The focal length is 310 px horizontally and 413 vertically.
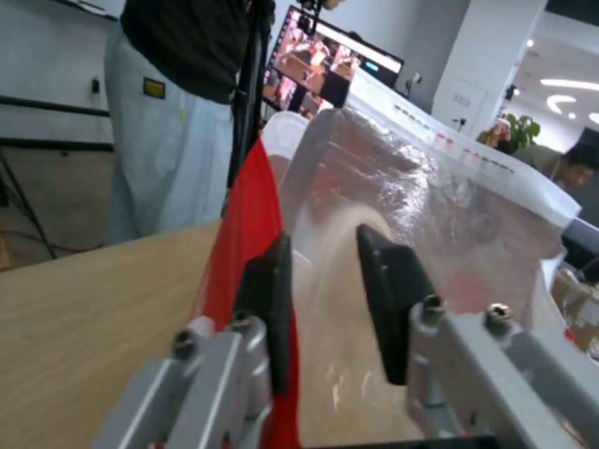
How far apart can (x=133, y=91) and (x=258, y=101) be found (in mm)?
397

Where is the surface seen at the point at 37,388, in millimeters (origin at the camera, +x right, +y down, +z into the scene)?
(-248, 112, 283)

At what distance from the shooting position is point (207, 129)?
2.629 ft

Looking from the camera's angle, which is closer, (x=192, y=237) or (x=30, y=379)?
(x=30, y=379)

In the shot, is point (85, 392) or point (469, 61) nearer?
point (85, 392)

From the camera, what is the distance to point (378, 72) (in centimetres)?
115.8

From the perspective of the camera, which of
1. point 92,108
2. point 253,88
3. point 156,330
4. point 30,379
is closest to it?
point 30,379

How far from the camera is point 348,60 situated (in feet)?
3.971

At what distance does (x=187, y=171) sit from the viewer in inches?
31.31

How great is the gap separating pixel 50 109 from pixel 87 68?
0.326 metres

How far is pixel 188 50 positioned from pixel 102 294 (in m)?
0.498

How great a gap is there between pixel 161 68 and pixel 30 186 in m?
1.521

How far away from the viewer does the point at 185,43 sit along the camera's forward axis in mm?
705

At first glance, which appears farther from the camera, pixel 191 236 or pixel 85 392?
pixel 191 236

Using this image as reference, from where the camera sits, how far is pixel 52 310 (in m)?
0.343

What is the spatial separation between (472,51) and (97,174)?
475.8cm

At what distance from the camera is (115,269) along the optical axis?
0.422 meters

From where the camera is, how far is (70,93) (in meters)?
2.094

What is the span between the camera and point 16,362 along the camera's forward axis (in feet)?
0.962

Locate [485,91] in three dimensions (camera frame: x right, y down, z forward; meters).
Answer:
(2.599, -1.441, 4.241)

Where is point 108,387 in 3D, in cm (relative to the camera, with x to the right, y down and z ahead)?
(-19.7, 12.2, 30.8)

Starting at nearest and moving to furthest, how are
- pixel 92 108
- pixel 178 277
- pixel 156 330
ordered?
pixel 156 330 → pixel 178 277 → pixel 92 108

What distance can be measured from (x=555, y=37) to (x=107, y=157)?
18.283 ft
